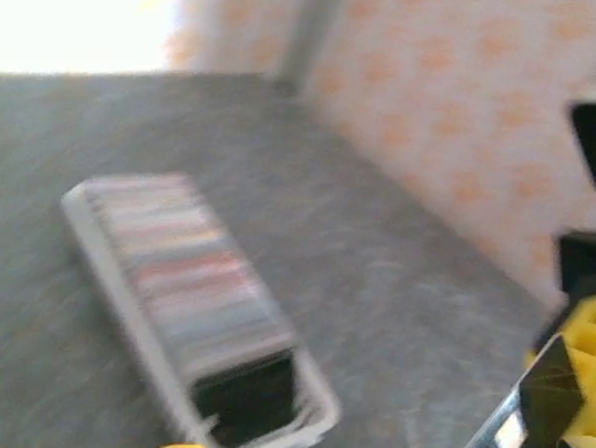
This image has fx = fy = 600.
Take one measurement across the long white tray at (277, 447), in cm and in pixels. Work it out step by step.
Real span ~ 10.5 cm
Edges: (133, 354), (257, 275)
Span in pixels = sqrt((257 - 133)**2 + (354 - 275)**2) = 147 px
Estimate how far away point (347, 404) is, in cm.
48.0
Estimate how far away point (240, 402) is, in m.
0.389
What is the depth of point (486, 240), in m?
0.833
